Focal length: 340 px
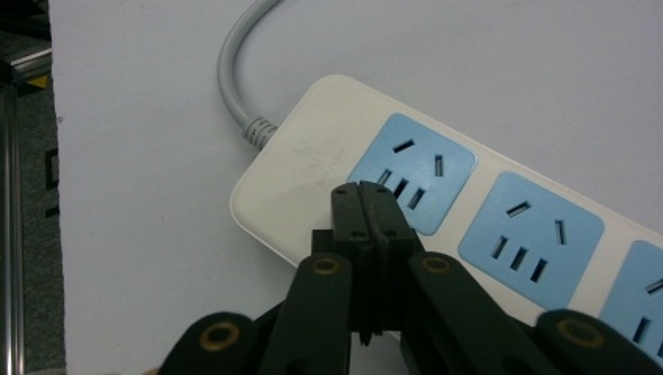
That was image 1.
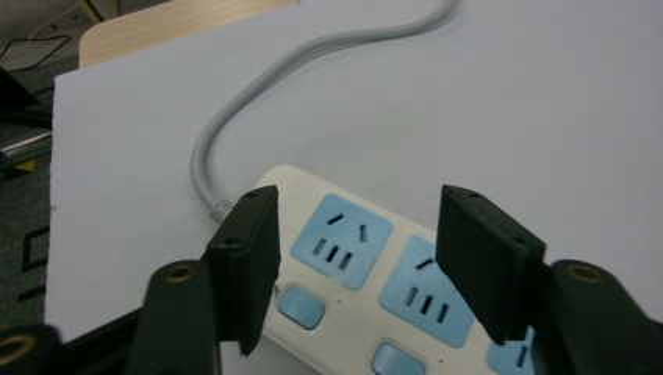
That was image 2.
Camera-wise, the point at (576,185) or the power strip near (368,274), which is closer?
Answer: power strip near (368,274)
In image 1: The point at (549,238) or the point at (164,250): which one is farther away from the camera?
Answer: point at (164,250)
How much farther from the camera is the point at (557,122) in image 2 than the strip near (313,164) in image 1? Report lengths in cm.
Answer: 8.0
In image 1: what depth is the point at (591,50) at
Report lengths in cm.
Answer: 15.5
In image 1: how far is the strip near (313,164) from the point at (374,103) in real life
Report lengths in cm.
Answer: 3.2
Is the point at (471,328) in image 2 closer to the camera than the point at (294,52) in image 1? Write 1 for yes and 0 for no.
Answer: 1
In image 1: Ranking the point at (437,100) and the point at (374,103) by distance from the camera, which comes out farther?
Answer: point at (437,100)
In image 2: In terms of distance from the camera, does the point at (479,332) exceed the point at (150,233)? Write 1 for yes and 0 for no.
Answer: 0
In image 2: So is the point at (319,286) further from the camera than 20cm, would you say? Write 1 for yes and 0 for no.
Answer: 0
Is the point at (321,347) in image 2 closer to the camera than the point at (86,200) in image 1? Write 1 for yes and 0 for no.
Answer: 1
